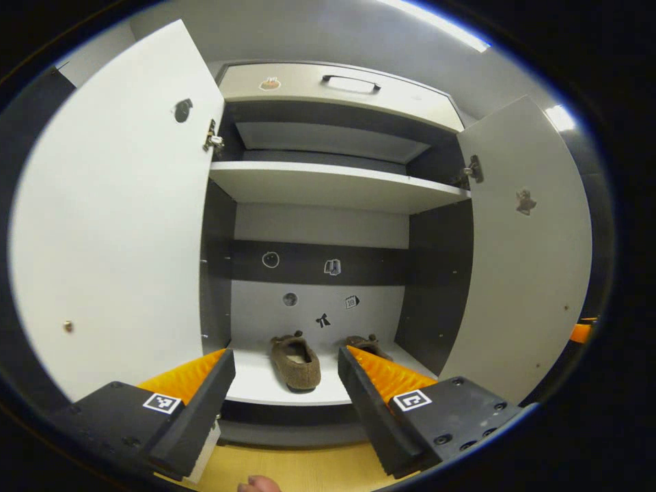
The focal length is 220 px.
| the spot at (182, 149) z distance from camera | 186 mm |
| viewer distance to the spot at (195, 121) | 199 mm |
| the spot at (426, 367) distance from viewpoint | 406 mm |
